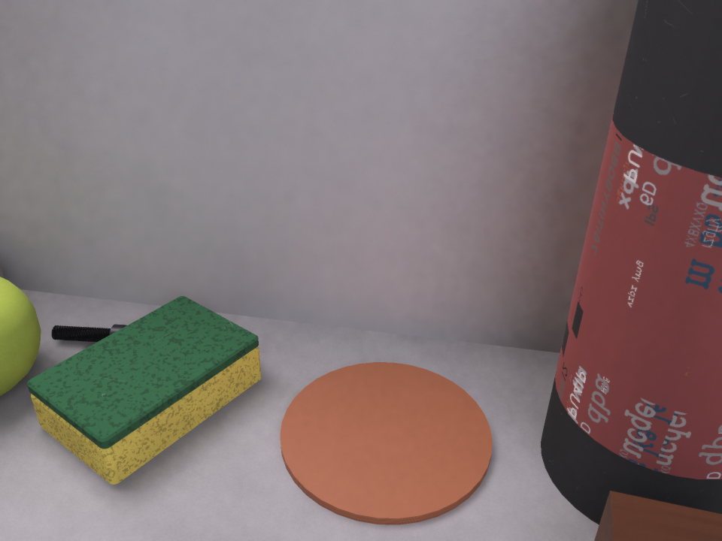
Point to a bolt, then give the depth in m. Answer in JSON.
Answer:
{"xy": [83, 333], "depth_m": 0.366}

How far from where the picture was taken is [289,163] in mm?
340

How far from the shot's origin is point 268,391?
34.3 centimetres

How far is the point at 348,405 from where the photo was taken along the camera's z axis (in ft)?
1.083

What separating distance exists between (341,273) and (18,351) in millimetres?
160

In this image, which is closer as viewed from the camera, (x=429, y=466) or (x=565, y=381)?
(x=565, y=381)

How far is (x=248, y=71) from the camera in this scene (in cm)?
31.9

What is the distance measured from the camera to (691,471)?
0.814ft

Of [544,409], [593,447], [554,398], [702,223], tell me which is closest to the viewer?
[702,223]

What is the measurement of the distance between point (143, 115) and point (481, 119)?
6.49 inches

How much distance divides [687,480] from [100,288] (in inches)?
12.57

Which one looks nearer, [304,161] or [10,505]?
[10,505]

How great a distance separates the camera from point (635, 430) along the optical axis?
24.9 cm

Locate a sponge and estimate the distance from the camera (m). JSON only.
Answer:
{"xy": [145, 386], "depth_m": 0.303}

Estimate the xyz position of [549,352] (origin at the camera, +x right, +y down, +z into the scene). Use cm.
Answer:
(10.2, 4.4, 37.3)

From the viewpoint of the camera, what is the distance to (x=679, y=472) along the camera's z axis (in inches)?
9.81

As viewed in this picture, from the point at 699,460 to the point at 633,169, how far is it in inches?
4.30

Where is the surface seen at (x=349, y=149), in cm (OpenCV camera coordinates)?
(-0.6, -5.8, 33.1)

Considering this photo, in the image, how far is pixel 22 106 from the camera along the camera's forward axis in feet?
1.144
